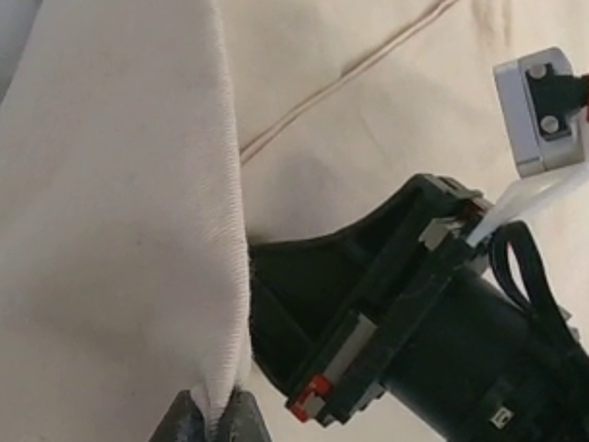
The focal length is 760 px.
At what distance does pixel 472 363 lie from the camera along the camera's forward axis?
0.844 ft

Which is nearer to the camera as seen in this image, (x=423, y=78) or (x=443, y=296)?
(x=443, y=296)

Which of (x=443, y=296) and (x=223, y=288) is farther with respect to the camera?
(x=443, y=296)

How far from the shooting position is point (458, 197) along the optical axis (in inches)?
10.51

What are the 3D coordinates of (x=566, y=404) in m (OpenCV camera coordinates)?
(0.090, 0.061, 0.249)

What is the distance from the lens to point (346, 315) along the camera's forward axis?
269mm

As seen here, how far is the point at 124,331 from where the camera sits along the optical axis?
0.567 feet

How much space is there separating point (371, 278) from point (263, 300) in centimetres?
5.4

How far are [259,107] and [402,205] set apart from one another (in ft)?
0.322

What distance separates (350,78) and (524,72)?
0.127m

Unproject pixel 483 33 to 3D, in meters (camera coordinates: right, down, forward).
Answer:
(0.103, -0.102, 0.424)

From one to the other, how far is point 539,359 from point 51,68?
0.185 metres

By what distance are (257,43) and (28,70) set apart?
11.4 cm

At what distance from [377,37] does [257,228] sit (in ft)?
0.362

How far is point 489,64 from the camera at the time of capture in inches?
17.14

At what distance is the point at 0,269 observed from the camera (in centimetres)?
20.9

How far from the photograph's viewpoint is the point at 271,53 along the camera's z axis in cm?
33.6

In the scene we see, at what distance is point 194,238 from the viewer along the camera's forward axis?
164mm

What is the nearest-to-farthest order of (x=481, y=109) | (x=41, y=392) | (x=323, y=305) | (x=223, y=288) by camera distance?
(x=223, y=288)
(x=41, y=392)
(x=323, y=305)
(x=481, y=109)

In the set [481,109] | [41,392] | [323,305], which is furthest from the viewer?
[481,109]

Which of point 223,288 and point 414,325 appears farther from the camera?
point 414,325

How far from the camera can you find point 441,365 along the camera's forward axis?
0.261m

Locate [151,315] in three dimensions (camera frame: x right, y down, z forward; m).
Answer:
(-0.032, 0.021, 0.167)
